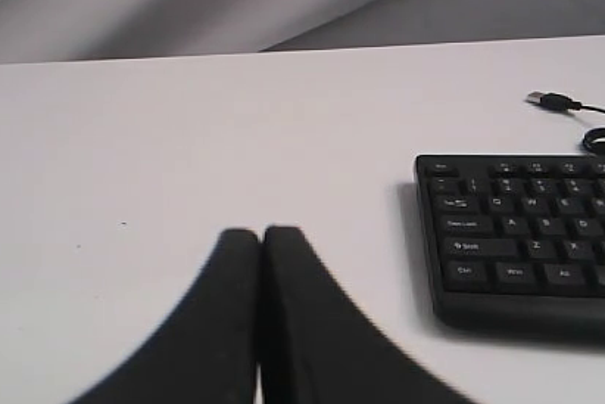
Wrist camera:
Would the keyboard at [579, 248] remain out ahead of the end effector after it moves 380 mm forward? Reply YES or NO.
NO
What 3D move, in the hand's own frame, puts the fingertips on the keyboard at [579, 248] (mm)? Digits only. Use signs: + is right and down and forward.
162, 120, 222
